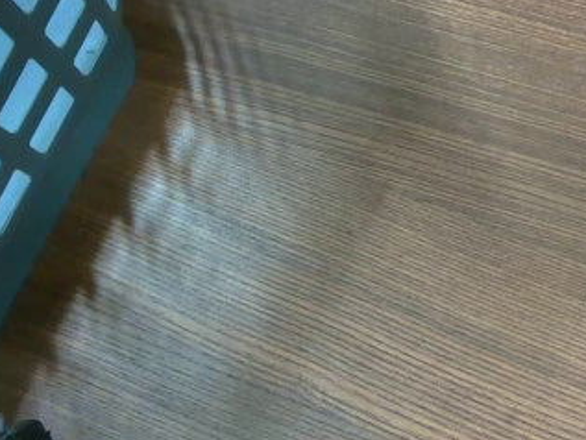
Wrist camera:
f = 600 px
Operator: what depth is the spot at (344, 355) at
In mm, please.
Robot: Approx. 256 mm
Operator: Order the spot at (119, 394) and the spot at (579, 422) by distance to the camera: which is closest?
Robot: The spot at (579, 422)
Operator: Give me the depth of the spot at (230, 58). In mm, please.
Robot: Approx. 308 mm
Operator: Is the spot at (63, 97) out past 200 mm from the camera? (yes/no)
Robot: Yes
